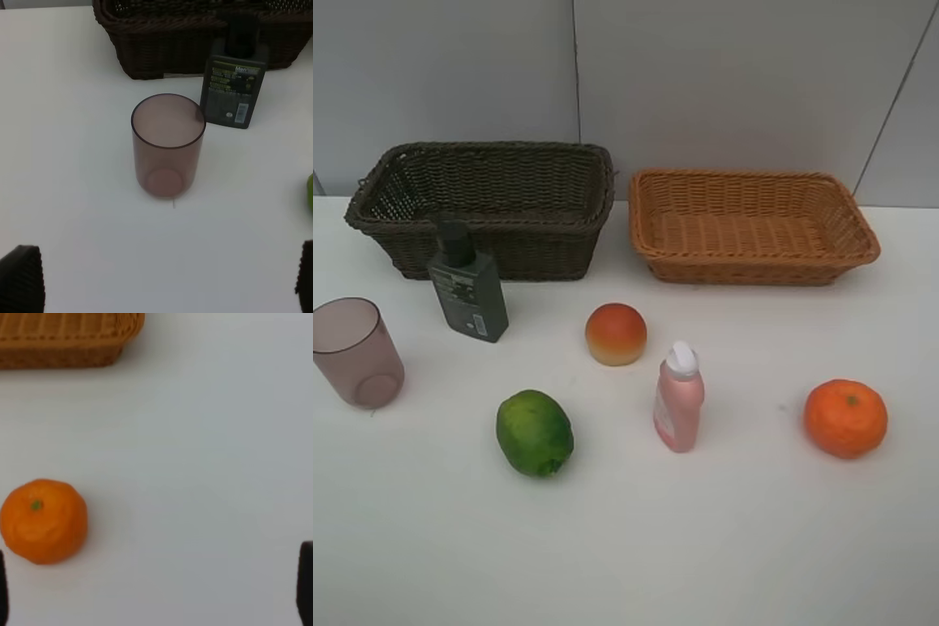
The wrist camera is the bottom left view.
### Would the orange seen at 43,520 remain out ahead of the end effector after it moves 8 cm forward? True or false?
True

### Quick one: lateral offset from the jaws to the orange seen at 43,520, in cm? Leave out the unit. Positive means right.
-7.8

